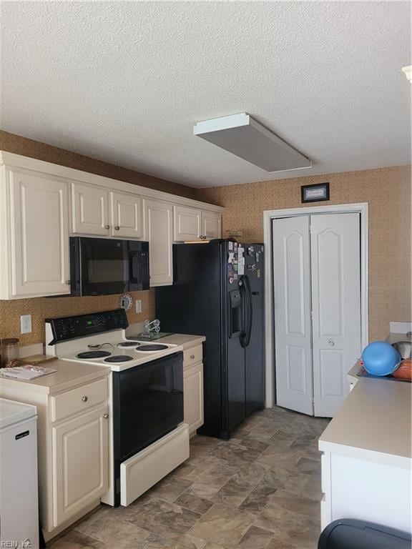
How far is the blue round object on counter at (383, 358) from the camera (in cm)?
231.2
